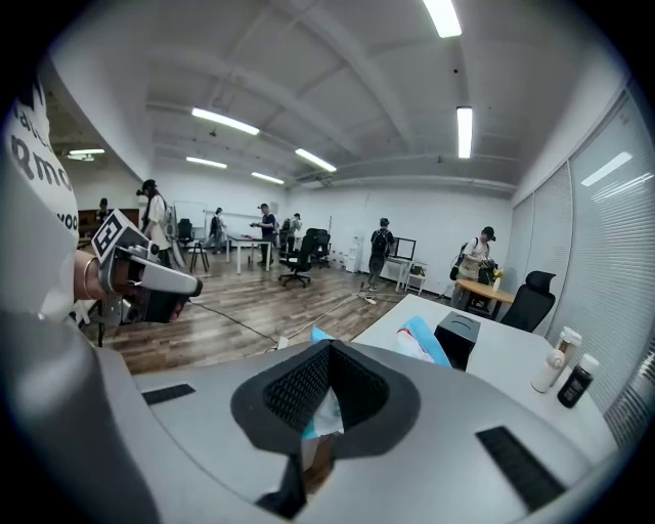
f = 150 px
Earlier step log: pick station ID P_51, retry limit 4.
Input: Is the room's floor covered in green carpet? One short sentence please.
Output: No, the floor is brown wood-look planking.
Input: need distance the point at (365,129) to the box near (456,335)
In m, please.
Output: About 4.18 meters
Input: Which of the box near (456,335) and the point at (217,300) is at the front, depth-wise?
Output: The box near (456,335)
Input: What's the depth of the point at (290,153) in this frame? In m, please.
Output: About 4.02 meters
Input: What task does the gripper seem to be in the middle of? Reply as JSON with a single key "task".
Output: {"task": "handling a blue and white packet at a white table"}
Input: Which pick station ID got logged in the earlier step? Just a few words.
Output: Station P_51
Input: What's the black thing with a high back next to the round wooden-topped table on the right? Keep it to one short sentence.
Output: It's a black office chair.
